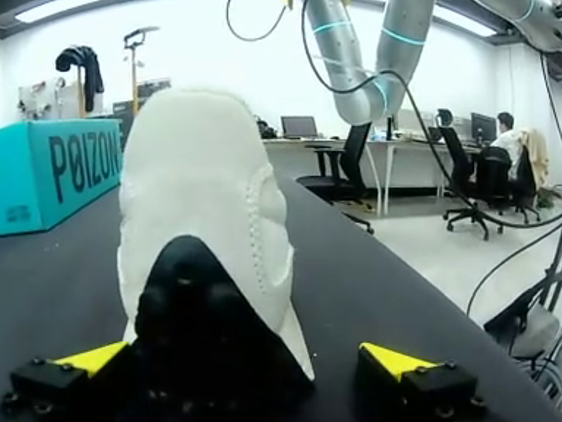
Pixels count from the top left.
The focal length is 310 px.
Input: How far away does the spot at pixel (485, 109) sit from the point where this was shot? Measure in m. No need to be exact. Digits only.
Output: 3.5
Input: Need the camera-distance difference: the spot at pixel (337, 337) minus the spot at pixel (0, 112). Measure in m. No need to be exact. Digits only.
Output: -2.3
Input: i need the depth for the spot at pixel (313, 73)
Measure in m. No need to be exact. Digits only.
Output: 3.1
